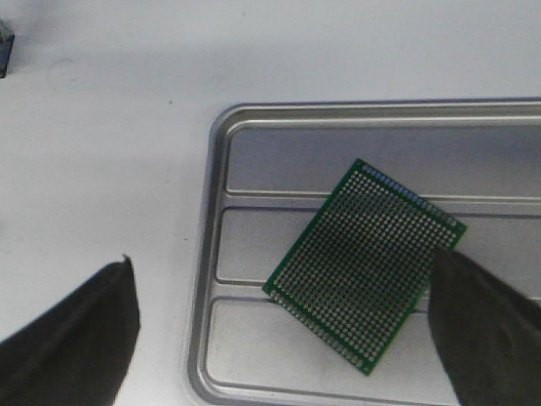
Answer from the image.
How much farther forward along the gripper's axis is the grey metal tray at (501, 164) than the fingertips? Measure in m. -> approximately 0.118 m
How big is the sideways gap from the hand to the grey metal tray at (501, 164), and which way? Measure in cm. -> 10.5 cm to the right
